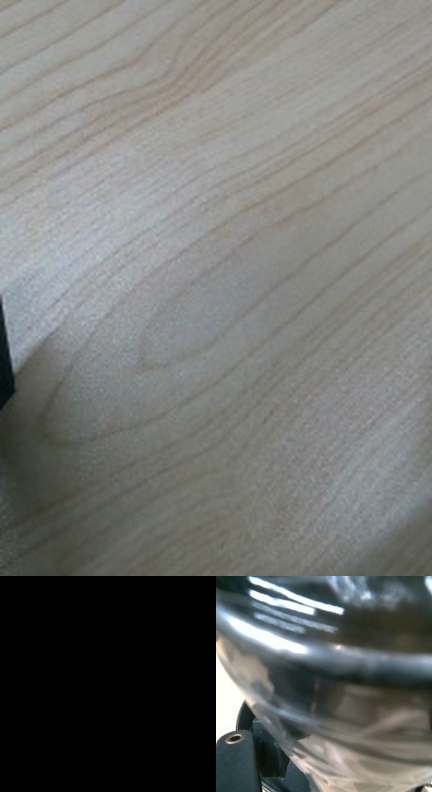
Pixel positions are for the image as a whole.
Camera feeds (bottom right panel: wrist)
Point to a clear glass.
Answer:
(362,711)

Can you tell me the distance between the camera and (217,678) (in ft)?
1.250

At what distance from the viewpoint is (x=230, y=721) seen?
29.2cm

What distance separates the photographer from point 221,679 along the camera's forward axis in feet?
1.230

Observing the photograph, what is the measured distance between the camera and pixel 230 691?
0.346 meters

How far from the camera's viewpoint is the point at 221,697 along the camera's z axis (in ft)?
1.106

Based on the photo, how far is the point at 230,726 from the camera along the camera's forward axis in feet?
0.933
